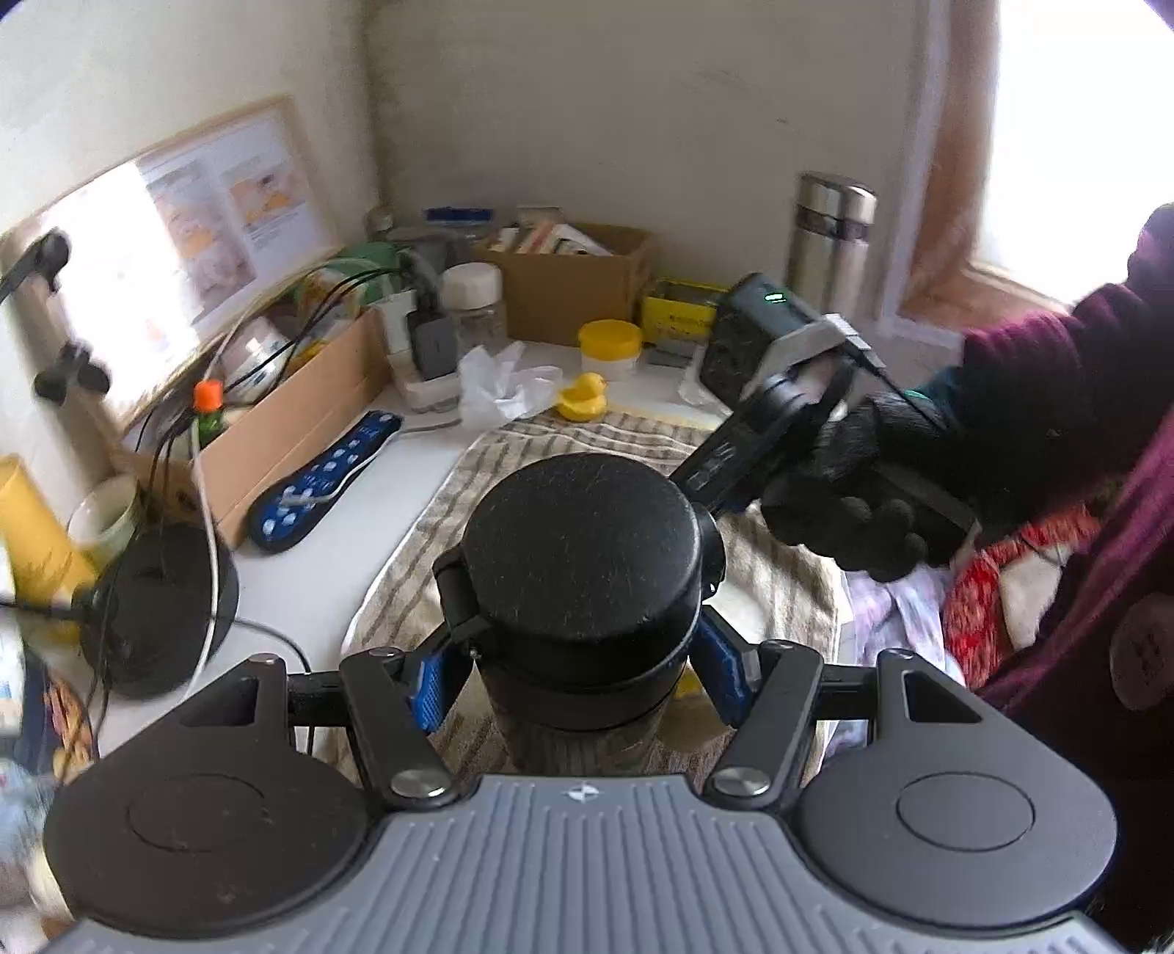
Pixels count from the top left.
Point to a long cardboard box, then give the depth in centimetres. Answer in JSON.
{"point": [293, 434], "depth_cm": 44.7}
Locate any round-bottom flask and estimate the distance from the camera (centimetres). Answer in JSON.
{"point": null, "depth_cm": null}
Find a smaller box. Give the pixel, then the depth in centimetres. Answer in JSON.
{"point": [579, 285], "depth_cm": 57.5}
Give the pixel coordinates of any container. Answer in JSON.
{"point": [579, 557]}
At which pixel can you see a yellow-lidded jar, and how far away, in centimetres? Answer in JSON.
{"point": [608, 348], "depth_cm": 56.0}
